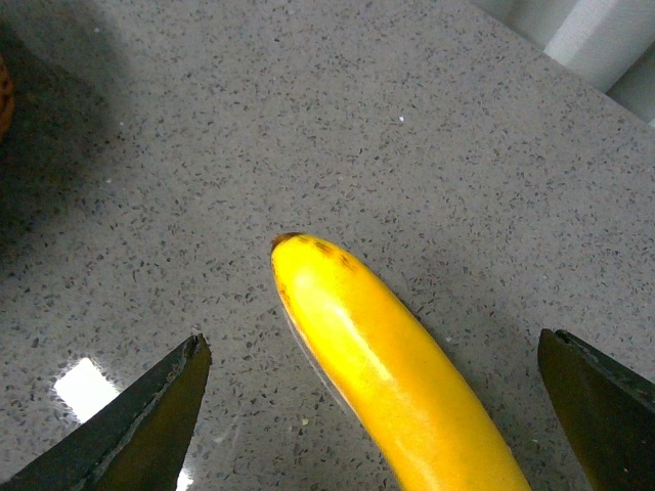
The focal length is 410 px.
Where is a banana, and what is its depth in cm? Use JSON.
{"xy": [435, 434], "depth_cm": 11.4}
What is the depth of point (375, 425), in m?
0.121
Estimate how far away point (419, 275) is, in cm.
17.3
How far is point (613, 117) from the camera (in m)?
0.210
